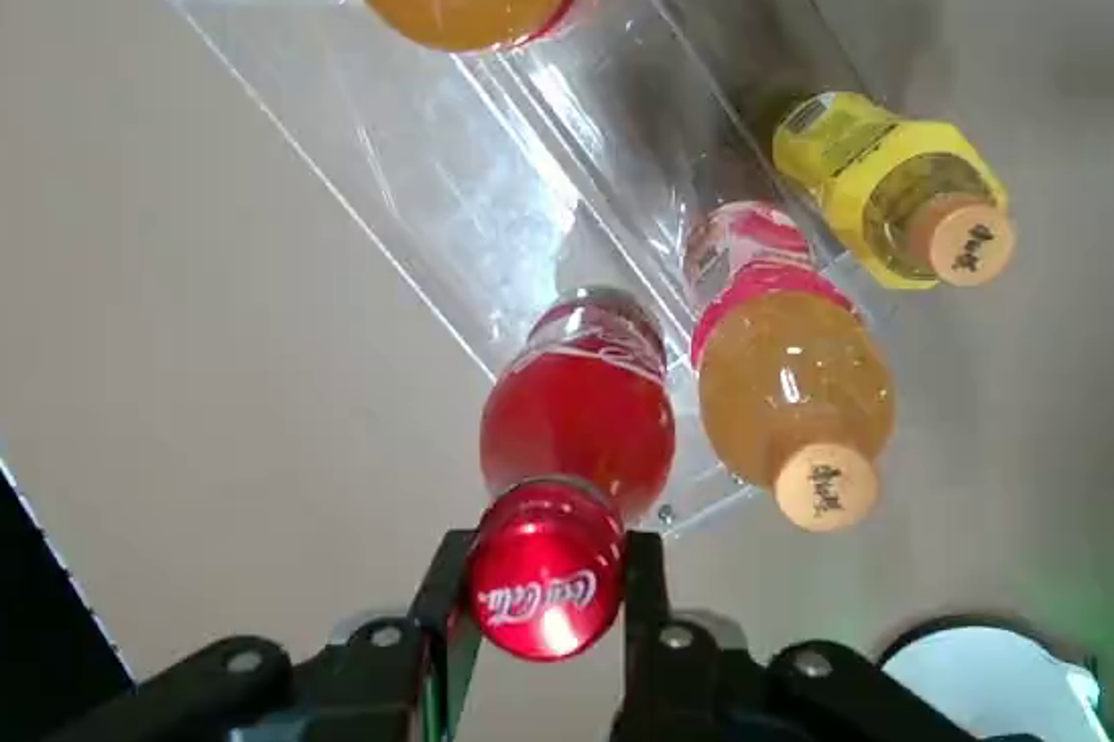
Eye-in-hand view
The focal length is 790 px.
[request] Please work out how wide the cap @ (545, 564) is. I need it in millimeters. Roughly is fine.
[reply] 26
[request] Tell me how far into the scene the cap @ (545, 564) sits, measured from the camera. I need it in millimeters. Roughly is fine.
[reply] 133
